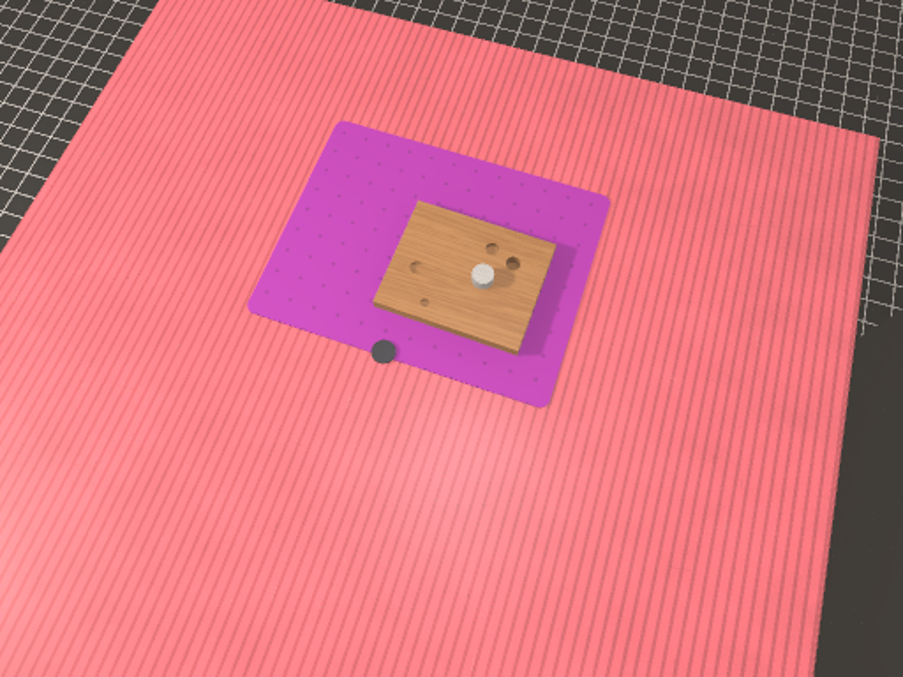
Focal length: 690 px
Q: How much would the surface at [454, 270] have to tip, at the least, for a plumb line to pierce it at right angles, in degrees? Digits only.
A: 0
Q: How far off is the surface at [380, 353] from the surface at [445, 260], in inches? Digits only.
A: 3.8
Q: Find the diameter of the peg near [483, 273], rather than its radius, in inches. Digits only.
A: 0.7
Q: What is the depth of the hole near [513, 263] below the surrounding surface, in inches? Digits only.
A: 0.4
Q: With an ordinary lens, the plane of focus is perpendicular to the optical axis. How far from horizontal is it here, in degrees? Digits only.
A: 21
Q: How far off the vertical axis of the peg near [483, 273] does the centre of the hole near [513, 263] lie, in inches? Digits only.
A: 1.2
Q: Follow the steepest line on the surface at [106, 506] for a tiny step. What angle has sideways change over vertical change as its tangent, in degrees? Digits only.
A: 90
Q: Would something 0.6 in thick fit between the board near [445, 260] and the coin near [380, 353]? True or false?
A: True
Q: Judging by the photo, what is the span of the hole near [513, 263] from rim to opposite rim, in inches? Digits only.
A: 0.5
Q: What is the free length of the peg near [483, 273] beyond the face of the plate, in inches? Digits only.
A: 0.4
